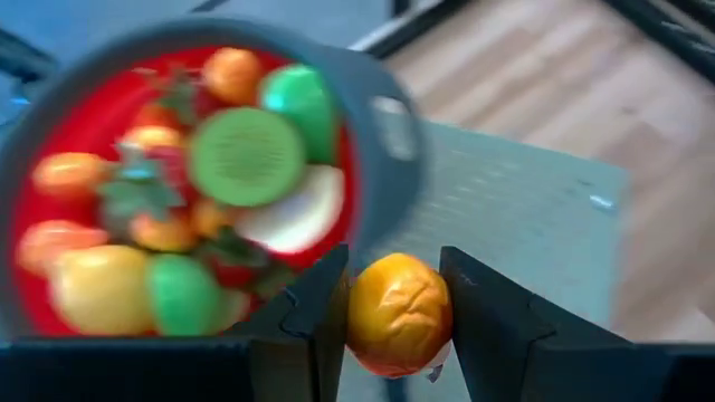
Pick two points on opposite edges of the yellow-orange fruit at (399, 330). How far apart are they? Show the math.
True size ≈ 3.0 cm
Opposite edges: (399, 254), (399, 375)
Apparent size = 375 - 254 = 121 px
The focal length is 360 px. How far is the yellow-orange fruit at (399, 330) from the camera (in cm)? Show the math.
Depth = focal length × true size / apparent size = 360 × 3.0 / 121 = 8.9 cm
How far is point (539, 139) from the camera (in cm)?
40.1
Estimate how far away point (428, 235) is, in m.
0.228
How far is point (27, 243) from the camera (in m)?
0.177
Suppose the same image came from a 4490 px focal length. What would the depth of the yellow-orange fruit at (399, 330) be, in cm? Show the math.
Depth = focal length × true size / apparent size = 4490 × 3.0 / 121 = 111.3 cm
